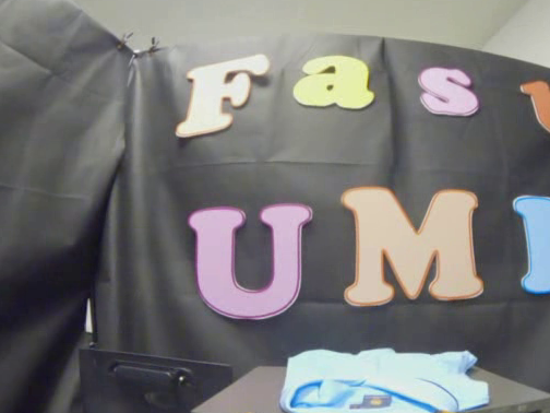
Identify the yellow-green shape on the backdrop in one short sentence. It is a cut-out of the lowercase letter "a".
How far off is the light blue garment near 378,392 from the spot at 291,10? It's about 74.3 inches.
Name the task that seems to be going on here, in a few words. Folding clothes.
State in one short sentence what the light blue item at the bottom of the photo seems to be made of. It seems to be made of soft fabric.
What's the distance to the light blue garment near 378,392 from the camera position? Around 11.3 inches.
Depth-wise, the spot at 341,342 or the spot at 291,10: which comes first? The spot at 341,342 is in front.
